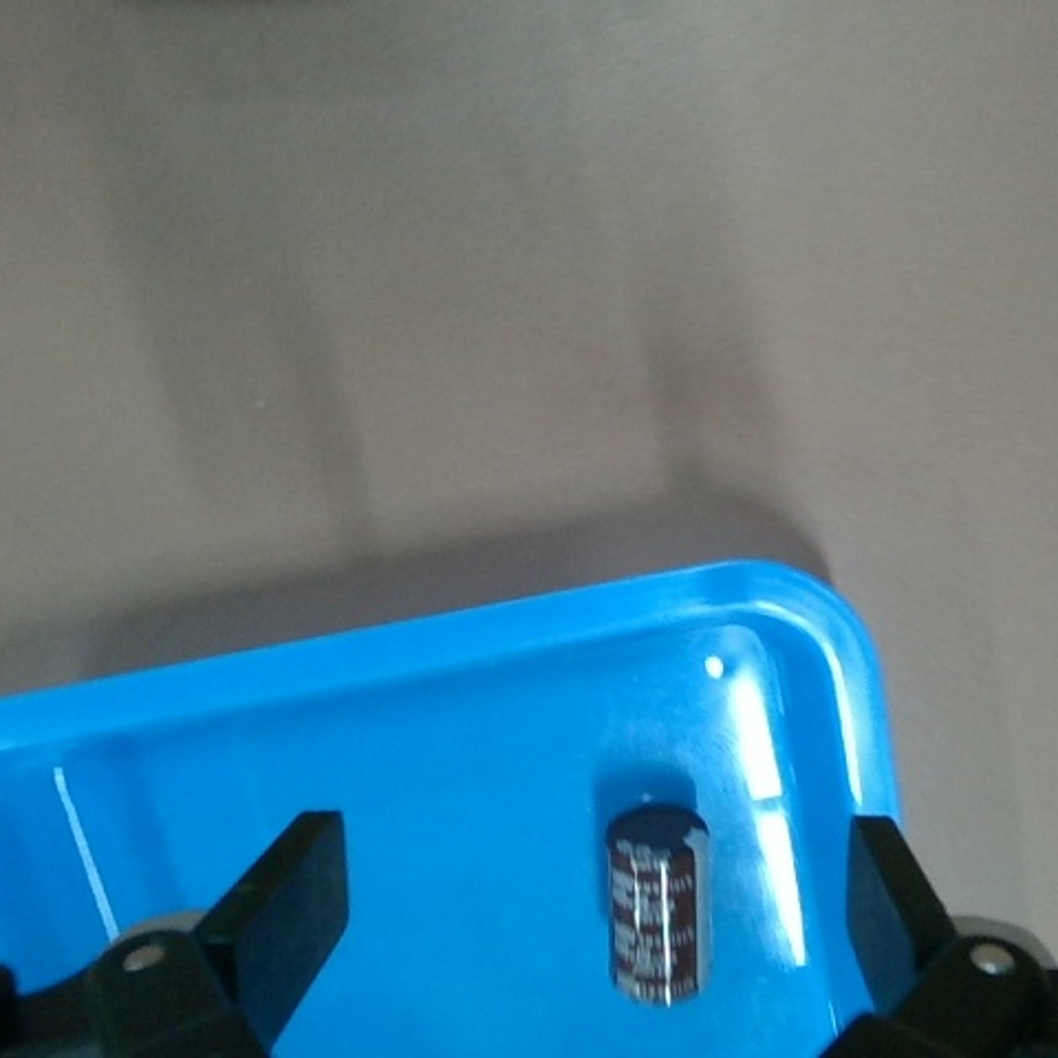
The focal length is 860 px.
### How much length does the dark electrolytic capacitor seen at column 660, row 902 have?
53 mm.

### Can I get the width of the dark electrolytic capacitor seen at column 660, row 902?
27 mm.

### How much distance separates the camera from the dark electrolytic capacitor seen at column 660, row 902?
232 mm.

